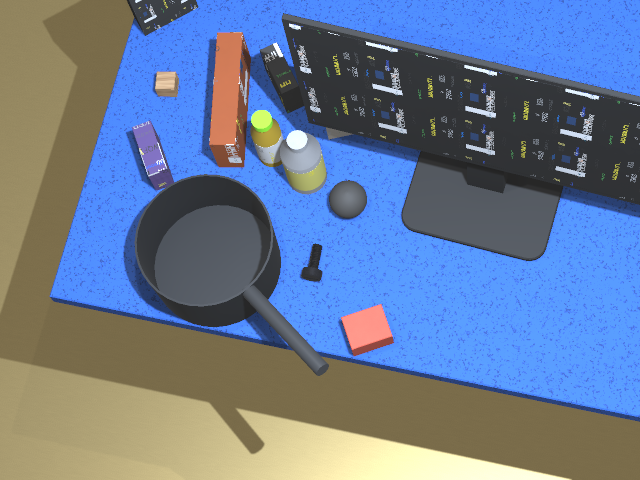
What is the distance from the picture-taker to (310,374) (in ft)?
10.172

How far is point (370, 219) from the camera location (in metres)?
2.242

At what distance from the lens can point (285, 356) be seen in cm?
311.9

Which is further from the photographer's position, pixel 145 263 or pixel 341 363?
pixel 341 363

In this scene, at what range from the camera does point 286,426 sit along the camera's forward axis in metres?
3.069

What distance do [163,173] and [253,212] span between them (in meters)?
0.147

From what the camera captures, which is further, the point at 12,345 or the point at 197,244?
the point at 12,345

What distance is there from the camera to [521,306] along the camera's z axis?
7.133 feet

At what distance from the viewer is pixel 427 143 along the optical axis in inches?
82.86

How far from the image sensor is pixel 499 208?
221.7 centimetres

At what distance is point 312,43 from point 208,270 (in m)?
0.468

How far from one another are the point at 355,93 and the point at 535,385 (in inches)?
19.45

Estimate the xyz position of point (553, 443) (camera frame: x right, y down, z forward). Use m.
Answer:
(0.468, 0.408, 3.003)

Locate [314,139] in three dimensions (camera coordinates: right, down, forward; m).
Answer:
(-0.008, -0.146, 2.183)

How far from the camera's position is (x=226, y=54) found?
7.404ft

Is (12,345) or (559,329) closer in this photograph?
(559,329)

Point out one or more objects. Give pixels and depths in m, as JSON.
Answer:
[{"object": "bolt", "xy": [313, 265], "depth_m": 2.203}, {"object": "pot", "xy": [215, 257], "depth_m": 2.243}]

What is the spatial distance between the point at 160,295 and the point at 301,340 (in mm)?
224
